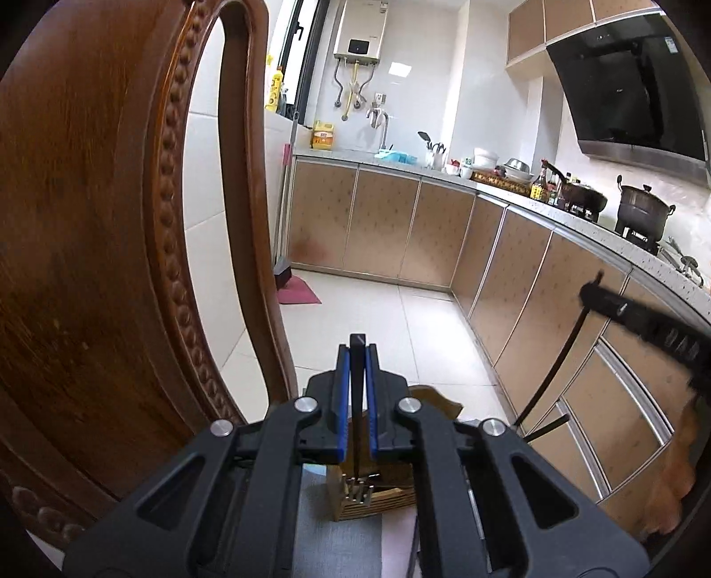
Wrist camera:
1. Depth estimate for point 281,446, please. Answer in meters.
0.060 meters.
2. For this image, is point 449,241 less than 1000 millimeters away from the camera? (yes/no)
No.
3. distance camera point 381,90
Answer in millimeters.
1697 millimeters.
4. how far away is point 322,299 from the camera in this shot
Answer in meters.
1.568 meters.
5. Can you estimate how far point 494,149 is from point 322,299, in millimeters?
1562 millimeters.
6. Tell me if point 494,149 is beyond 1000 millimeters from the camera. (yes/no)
Yes.
